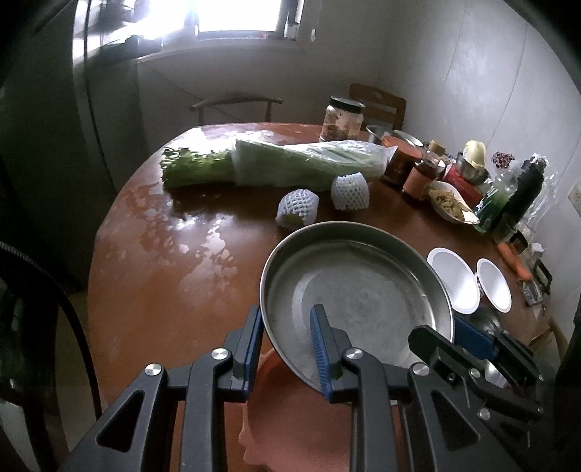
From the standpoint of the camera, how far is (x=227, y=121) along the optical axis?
1039 millimetres

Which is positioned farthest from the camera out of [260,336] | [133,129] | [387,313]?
[133,129]

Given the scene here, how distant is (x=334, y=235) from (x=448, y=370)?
0.407 feet

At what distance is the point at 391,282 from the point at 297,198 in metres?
0.178

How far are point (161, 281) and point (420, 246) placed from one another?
408mm

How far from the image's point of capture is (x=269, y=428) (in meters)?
0.150

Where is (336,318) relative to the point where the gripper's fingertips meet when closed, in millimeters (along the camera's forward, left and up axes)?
(9, -32, -7)

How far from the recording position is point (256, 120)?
1098mm

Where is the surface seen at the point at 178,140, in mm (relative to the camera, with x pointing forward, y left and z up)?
(470, 284, 291)

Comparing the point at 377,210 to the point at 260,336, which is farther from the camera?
the point at 377,210

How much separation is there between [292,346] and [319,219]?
250 millimetres

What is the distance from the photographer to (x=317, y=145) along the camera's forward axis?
37.0 cm

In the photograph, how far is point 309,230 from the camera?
15.9cm

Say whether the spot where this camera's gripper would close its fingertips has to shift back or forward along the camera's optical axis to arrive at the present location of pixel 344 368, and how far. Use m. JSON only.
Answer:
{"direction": "back", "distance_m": 0.057}

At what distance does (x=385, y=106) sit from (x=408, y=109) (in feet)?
0.531

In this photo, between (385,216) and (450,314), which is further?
(385,216)

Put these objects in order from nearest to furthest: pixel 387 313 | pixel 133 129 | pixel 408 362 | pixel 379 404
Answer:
pixel 379 404 → pixel 408 362 → pixel 387 313 → pixel 133 129

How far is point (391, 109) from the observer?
1.070m

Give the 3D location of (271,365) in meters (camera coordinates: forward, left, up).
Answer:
(0.176, 0.014, -0.097)

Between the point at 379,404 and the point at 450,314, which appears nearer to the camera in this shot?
the point at 379,404

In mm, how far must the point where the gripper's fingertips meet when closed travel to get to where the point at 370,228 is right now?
93

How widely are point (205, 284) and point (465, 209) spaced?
608 millimetres

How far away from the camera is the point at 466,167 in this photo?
1.406 ft

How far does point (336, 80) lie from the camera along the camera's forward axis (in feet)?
3.368

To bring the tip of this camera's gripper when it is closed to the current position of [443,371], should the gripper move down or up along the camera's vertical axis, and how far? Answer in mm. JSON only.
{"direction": "down", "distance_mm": 27}

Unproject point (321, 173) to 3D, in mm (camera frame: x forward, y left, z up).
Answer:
(335, -53, 128)

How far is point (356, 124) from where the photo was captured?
0.471m
